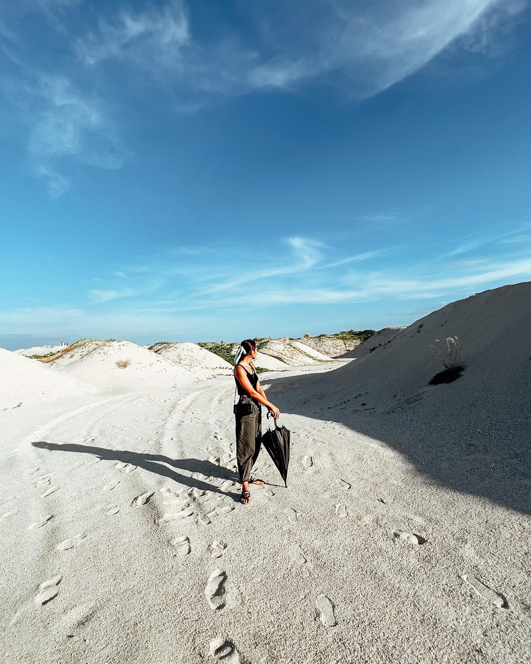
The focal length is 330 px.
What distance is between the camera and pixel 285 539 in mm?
2879

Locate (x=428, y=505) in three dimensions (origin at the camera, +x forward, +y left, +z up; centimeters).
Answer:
(329, -162, -173)

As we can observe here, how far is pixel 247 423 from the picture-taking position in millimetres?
3781

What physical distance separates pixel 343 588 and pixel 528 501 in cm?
221

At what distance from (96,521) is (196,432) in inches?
126

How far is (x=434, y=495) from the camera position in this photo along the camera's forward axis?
348 centimetres

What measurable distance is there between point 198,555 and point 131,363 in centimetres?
1636

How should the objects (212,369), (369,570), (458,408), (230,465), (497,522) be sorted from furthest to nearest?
(212,369) → (458,408) → (230,465) → (497,522) → (369,570)

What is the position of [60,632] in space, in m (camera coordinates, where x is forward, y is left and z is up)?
(2.03, 1.26, -1.85)

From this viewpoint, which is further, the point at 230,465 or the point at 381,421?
the point at 381,421

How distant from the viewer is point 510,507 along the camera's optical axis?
3.14m

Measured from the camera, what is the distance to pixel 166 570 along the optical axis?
254cm

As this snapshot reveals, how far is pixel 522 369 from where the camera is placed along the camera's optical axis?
653 centimetres

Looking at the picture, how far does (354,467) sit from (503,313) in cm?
773

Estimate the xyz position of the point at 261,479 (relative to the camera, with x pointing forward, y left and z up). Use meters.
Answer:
(4.23, 0.05, -1.89)

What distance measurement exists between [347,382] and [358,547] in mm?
8329

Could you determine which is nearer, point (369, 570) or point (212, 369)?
point (369, 570)

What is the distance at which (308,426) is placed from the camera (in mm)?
6590

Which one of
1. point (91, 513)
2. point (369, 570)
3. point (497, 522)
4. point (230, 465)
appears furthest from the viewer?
point (230, 465)

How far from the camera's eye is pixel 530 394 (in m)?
5.70

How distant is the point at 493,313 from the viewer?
31.4 feet

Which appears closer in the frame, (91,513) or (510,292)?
(91,513)

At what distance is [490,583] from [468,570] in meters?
0.15
